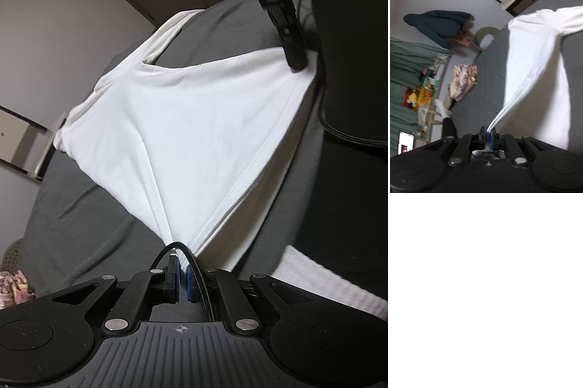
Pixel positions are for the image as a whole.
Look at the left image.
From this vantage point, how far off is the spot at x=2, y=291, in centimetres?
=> That's 31.3cm.
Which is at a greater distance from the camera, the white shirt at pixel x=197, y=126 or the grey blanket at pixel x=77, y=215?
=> The grey blanket, by depth.
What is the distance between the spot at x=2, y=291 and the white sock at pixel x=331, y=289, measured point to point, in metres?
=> Estimated: 0.556m.
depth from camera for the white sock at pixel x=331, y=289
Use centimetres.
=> Looks like 13.0cm.
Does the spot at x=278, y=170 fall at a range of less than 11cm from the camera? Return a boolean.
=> False
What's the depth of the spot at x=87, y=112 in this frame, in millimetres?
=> Looks like 480mm.
